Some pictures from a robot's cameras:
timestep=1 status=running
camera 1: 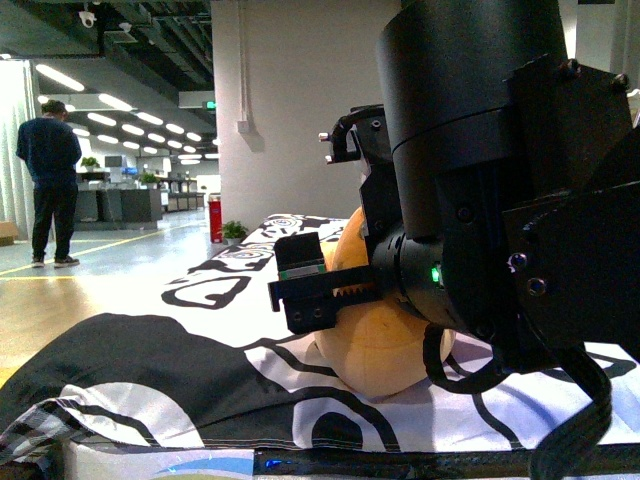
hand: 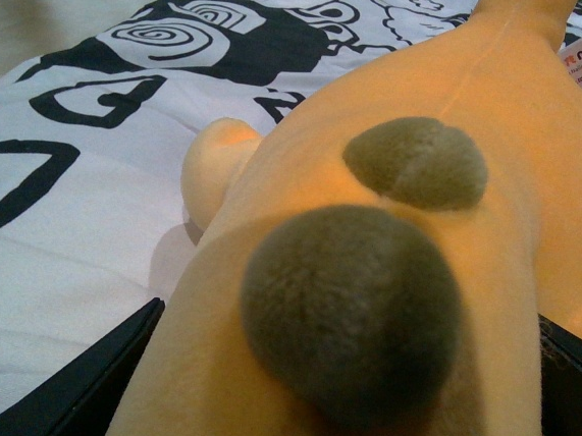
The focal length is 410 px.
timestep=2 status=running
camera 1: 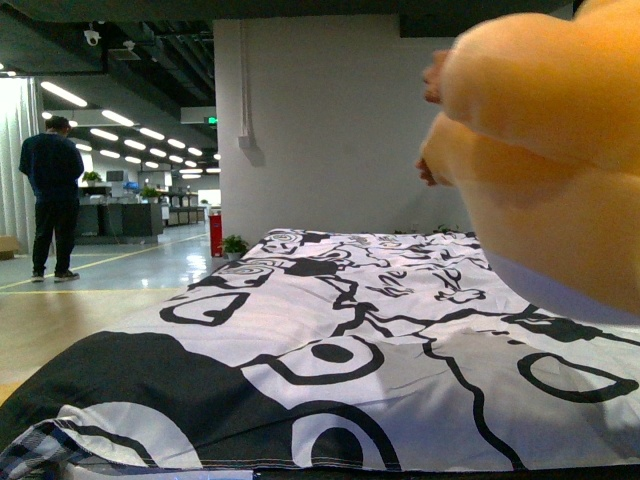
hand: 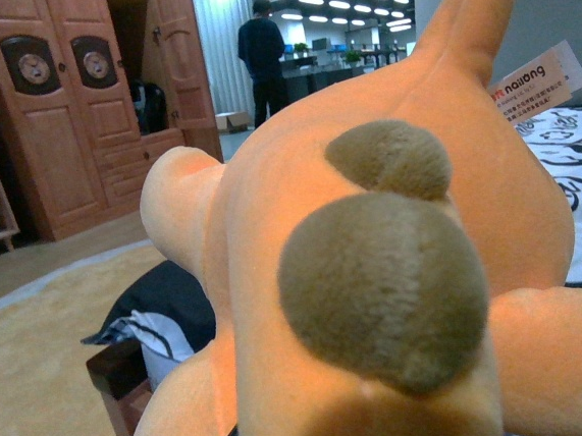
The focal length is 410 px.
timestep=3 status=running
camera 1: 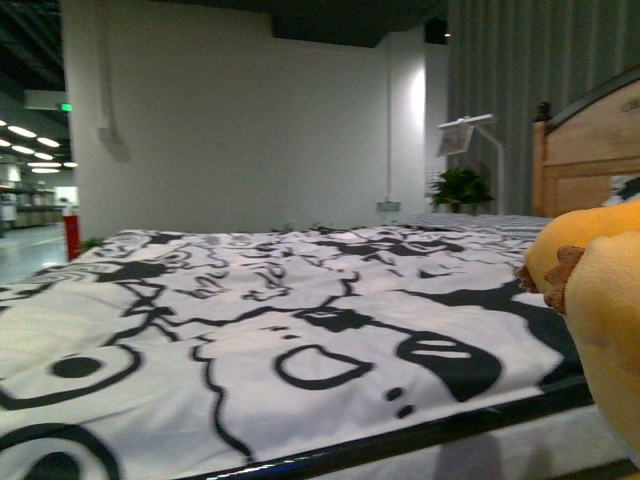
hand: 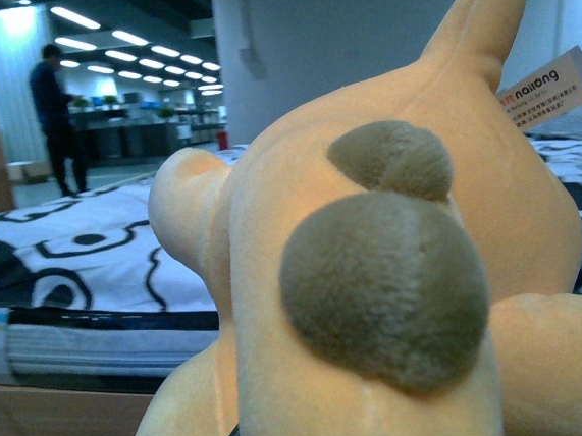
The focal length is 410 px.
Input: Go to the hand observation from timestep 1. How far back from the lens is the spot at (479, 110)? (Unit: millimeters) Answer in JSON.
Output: {"estimate_mm": 107}
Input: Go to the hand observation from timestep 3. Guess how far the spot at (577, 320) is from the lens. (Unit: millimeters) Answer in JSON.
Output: {"estimate_mm": 97}
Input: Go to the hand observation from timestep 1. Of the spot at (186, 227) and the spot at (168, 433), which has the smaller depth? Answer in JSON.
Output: {"estimate": "spot at (168, 433)"}
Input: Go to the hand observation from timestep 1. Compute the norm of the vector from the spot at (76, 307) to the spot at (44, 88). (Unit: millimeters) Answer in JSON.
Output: {"estimate_mm": 190}
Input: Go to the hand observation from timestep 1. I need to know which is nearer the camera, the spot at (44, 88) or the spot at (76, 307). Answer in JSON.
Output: {"estimate": "spot at (76, 307)"}
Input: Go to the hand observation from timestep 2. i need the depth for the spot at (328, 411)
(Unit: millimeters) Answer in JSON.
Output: {"estimate_mm": 63}
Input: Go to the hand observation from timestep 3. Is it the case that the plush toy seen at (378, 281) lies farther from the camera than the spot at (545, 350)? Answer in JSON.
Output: {"estimate": false}
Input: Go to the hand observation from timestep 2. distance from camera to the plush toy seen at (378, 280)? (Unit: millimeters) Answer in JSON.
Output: {"estimate_mm": 62}
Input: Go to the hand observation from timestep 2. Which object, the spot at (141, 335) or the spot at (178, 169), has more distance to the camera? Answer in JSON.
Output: {"estimate": "spot at (141, 335)"}
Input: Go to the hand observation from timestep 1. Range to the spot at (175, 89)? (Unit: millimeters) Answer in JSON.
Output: {"estimate_mm": 284}
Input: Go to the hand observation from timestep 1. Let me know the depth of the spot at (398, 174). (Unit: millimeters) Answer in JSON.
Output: {"estimate_mm": 70}
